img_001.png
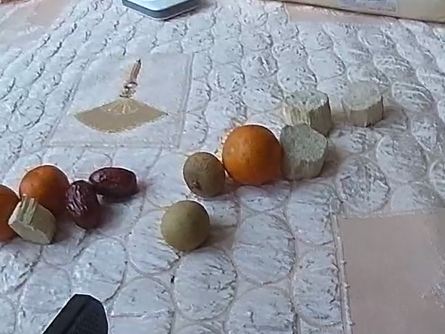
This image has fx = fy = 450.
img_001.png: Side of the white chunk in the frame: right.
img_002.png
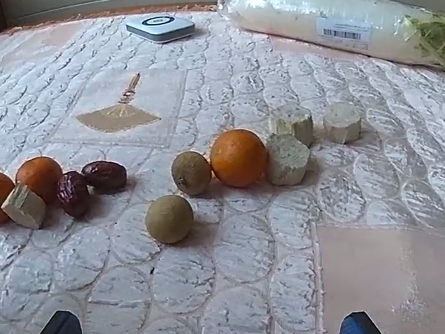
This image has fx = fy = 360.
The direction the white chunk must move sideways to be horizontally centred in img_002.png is right.
